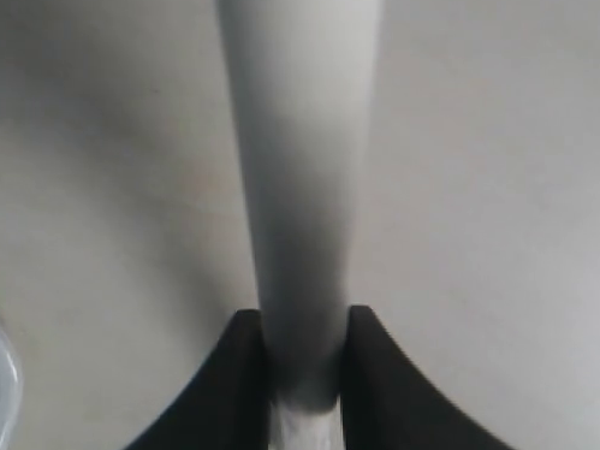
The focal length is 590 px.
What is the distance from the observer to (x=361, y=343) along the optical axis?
0.329ft

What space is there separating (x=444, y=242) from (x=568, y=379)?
0.058 m

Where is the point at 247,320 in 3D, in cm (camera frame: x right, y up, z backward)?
(-1.0, -1.8, -11.1)

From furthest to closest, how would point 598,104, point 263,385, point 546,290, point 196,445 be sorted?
point 546,290
point 598,104
point 263,385
point 196,445

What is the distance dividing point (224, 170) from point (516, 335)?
9.3cm

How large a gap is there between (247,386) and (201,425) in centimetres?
1.2

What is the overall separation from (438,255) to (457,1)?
0.065 meters

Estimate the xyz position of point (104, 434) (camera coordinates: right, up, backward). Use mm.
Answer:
(-62, -66, -192)

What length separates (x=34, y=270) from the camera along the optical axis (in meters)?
0.167

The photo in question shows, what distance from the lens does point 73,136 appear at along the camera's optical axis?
0.492 feet

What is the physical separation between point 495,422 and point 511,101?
0.322 ft

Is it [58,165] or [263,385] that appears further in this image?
[58,165]

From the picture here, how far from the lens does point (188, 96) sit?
0.144 metres

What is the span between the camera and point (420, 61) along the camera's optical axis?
13.8cm

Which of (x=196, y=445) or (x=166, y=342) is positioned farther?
(x=166, y=342)

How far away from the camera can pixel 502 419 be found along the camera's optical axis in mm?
182

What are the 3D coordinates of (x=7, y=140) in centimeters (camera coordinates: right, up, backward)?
(-7.5, 2.2, -15.1)

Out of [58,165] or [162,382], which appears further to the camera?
[162,382]

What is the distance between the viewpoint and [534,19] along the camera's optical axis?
13.3 cm

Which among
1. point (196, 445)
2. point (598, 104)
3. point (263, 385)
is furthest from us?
point (598, 104)

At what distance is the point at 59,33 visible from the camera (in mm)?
139

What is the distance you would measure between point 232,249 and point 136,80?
2.00 inches

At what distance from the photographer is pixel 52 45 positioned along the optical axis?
0.140m
